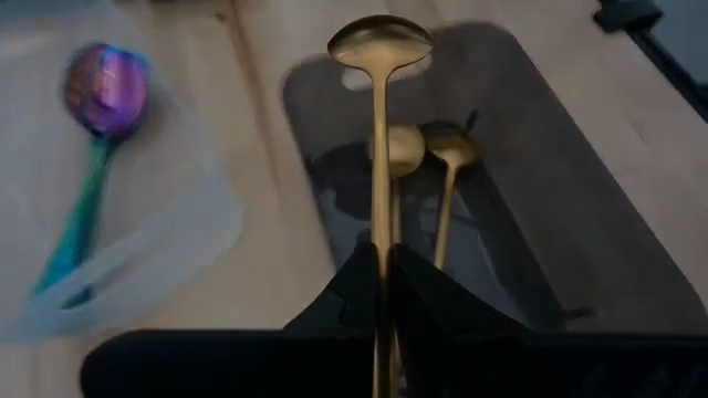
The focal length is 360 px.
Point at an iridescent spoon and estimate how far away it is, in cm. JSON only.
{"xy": [106, 95], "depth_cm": 24.1}
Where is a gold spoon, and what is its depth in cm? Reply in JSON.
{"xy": [450, 147], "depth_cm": 25.1}
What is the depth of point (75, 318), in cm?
22.0
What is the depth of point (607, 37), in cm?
32.4
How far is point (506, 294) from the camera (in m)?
0.226
